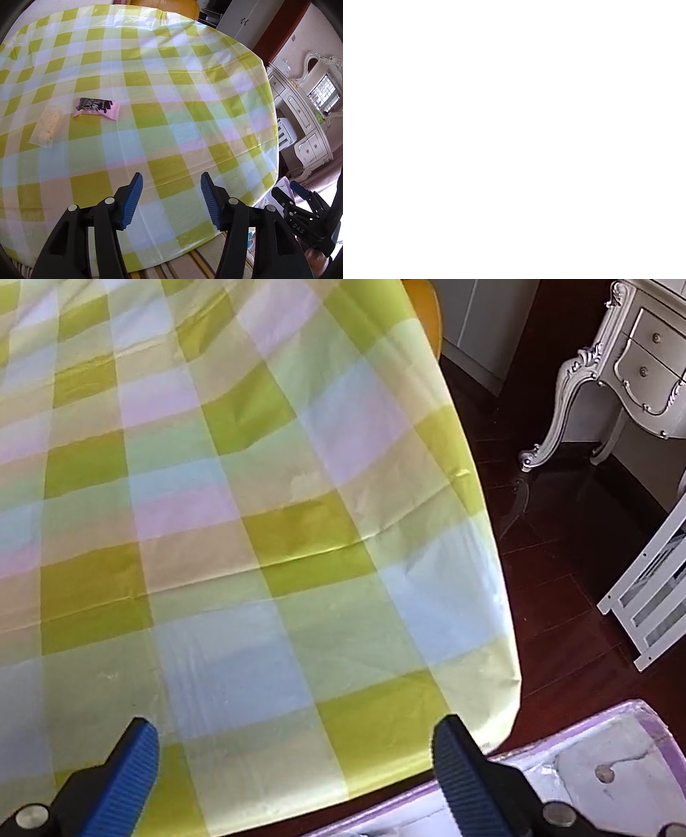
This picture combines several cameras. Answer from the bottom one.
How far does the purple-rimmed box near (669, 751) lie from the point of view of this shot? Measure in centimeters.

22.3

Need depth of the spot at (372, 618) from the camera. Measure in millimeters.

216

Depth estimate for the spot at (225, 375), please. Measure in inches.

12.0

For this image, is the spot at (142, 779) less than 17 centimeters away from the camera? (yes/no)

yes

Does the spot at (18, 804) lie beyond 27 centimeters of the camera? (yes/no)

no

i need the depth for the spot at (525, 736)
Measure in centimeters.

83.7

